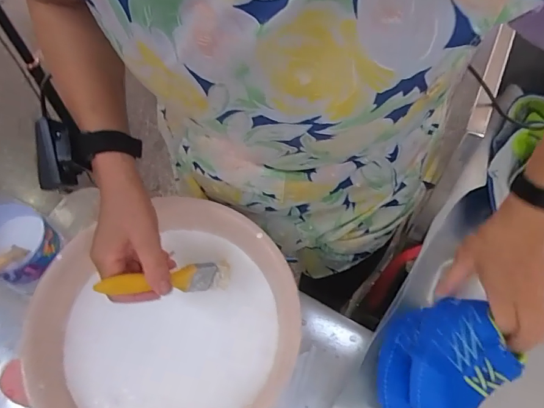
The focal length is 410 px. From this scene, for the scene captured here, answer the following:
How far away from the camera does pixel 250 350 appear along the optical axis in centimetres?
51.2

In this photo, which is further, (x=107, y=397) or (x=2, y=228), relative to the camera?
(x=2, y=228)

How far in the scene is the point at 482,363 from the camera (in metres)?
0.47

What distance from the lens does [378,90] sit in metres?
0.25

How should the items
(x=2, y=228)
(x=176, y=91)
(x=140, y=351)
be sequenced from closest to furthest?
(x=176, y=91)
(x=140, y=351)
(x=2, y=228)

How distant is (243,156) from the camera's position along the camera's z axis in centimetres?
37.3

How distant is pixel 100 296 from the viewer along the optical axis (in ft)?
1.73

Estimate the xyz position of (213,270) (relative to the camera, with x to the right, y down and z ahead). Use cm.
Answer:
(-6.6, 7.5, 46.1)

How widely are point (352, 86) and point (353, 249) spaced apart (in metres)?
0.43

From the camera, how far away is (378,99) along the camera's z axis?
26.1 cm

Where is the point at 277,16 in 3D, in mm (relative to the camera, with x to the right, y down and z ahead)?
(3, -105, 229)

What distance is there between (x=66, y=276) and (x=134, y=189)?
188 mm

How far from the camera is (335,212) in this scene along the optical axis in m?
0.59

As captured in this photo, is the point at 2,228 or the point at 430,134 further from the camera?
the point at 2,228

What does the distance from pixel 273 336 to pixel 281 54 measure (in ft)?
1.22

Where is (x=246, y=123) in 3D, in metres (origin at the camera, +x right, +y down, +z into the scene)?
(-0.020, -0.061, 0.307)

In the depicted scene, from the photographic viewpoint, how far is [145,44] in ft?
0.89

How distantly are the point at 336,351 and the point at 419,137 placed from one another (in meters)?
0.30

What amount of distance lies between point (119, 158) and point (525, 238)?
0.43 meters

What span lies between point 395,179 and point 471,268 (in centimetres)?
13.5

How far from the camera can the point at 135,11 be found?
0.25m

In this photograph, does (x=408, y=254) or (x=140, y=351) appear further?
(x=408, y=254)

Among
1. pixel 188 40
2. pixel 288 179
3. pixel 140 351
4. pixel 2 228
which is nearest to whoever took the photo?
pixel 188 40
